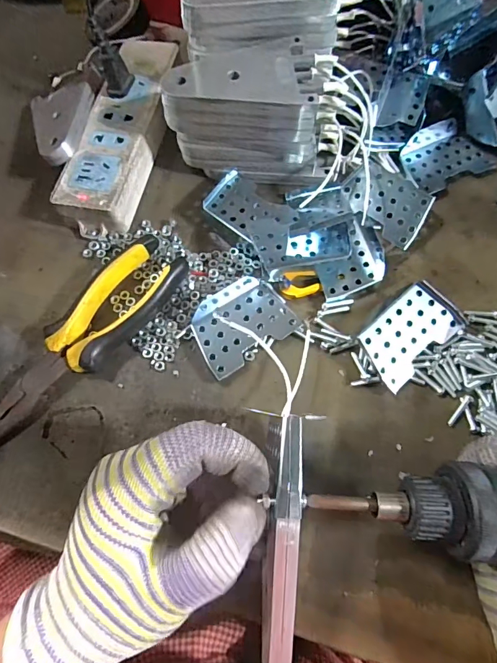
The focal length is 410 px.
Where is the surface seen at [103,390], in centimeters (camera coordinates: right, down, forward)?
(-9.8, 4.0, 28.0)

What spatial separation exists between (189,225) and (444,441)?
240 mm

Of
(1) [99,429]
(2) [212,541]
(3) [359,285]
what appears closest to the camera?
(2) [212,541]

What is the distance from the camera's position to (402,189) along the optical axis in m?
0.317

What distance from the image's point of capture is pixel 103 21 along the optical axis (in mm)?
403

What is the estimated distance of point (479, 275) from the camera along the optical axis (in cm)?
30.6

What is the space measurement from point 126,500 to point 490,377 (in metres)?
0.234

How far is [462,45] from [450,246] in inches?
6.48

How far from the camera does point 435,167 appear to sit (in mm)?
335

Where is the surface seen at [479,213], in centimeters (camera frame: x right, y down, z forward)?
(18.2, -9.3, 32.4)

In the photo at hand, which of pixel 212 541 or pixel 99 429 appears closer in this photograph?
pixel 212 541

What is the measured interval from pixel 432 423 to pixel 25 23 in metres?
0.560

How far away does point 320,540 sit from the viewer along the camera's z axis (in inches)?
9.60

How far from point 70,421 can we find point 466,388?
26.0cm

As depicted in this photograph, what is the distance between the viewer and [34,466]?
0.863 ft

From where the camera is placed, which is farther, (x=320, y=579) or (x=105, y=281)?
(x=105, y=281)

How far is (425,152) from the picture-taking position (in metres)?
0.342

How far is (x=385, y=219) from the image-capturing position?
320 mm

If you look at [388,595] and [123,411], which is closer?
[388,595]

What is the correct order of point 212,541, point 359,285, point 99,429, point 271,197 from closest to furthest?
point 212,541 < point 99,429 < point 359,285 < point 271,197

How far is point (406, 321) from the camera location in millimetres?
277

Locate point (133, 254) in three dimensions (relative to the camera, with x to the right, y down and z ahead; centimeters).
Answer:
(-8.2, -5.5, 29.2)

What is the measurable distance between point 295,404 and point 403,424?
0.071m
